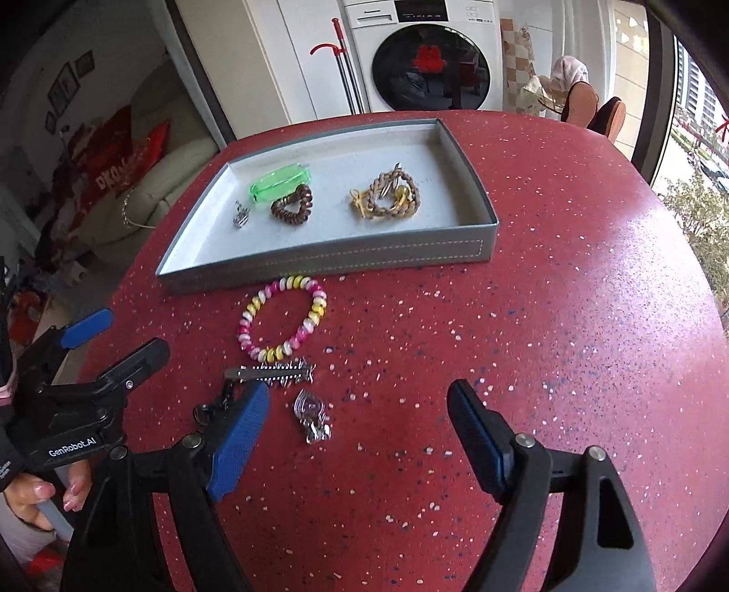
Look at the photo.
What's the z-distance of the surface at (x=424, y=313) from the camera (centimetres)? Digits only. 17.9
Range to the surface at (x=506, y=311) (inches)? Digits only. 6.6
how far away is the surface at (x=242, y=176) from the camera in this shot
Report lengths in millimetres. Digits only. 342
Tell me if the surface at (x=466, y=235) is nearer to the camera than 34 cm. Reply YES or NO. YES
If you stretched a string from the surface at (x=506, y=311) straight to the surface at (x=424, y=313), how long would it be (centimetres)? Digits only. 5.6
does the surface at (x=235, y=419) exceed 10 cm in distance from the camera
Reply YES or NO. NO
